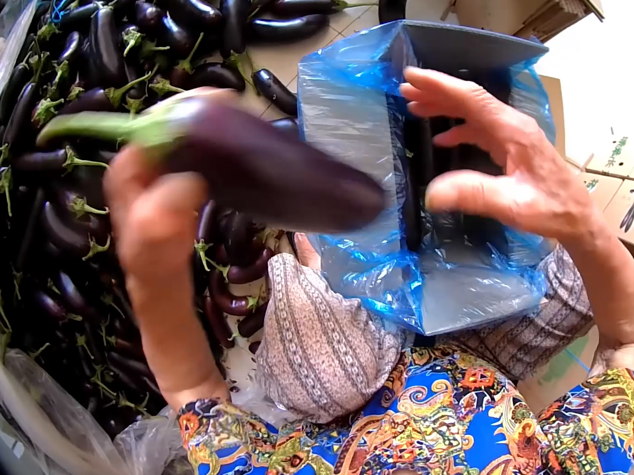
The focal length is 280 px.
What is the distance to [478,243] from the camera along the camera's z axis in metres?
0.413

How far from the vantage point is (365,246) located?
0.315m

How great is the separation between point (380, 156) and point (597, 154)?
2.859 ft

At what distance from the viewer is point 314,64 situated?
262 millimetres

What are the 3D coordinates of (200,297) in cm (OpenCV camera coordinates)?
(-31.3, 15.7, 68.8)

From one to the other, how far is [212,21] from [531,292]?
2.277 feet

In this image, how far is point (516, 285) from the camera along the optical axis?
284mm

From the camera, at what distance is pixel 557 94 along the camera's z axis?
0.249 metres

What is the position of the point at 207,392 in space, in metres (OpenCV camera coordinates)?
(-0.139, 0.187, 0.286)

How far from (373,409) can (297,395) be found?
0.118m

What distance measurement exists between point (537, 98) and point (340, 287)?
377mm

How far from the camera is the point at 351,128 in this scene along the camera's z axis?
0.938 feet

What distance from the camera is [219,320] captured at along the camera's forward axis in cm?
69.0

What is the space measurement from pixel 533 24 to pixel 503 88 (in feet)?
0.458

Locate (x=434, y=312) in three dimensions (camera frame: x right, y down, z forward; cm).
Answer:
(13.0, 8.6, 28.9)

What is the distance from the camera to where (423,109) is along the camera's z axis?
192 mm

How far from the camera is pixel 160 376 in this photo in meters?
0.262
